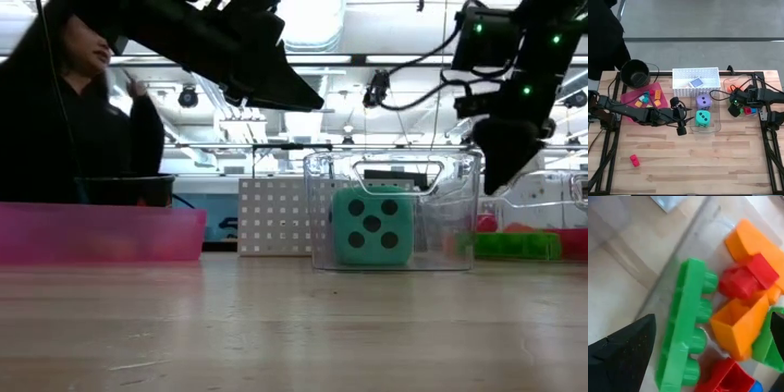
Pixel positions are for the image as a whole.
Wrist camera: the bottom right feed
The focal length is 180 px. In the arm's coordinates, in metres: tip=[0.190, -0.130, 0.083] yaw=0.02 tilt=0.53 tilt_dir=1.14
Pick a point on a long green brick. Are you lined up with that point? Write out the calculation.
Long green brick: at (685, 327)
Spot straight below the gripper: (694, 319)
Error right in the image ≈ -0.009 m
Error up in the image ≈ -0.006 m
Image right, in the arm's axes = (cos(yaw), sin(yaw)) = (cos(0.02), sin(0.02)) = (1.000, 0.020)
Image up, in the arm's axes = (-sin(yaw), cos(yaw)) = (-0.020, 1.000)
Move = error right · image right + error up · image up = -0.009 · (1.000, 0.020) + (-0.006) · (-0.020, 1.000) = (-0.009, -0.006) m
New position = tip + move = (0.190, -0.130) + (-0.009, -0.006) = (0.181, -0.136) m
Distance to move = √((-0.009)² + (-0.006)²) = 0.011 m
Lined up (within 0.02 m)? 0.011 < 0.02, so yes
